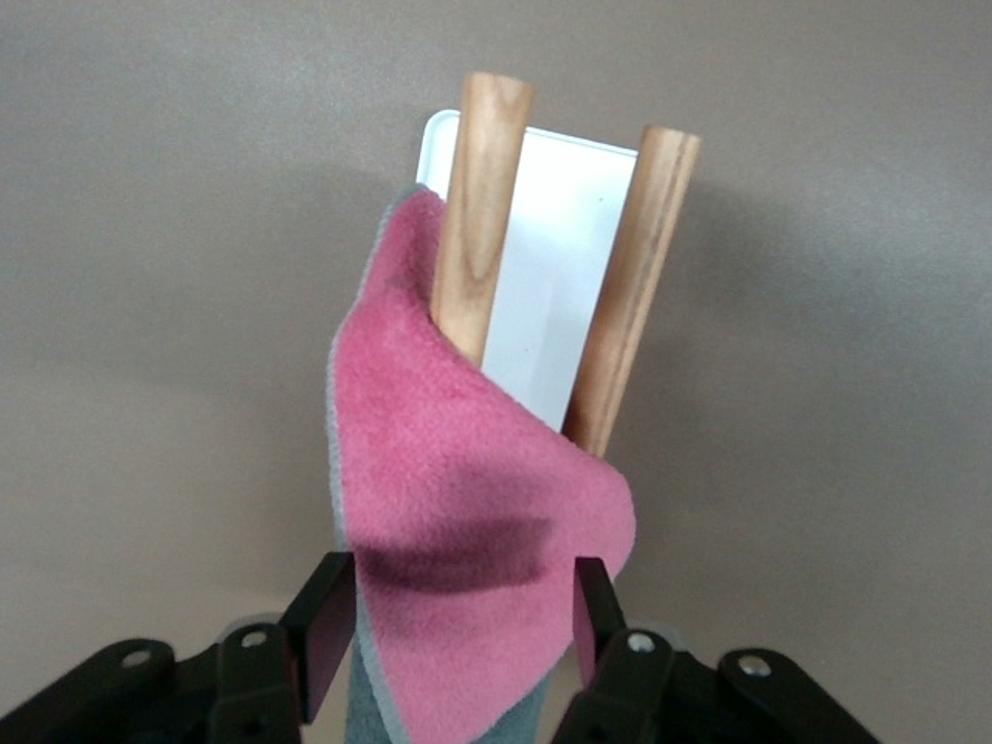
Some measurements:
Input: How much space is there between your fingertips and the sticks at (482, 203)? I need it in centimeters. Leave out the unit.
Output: 10.6
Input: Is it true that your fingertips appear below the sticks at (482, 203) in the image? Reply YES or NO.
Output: YES
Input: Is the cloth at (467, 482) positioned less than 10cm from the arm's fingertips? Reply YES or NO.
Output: YES
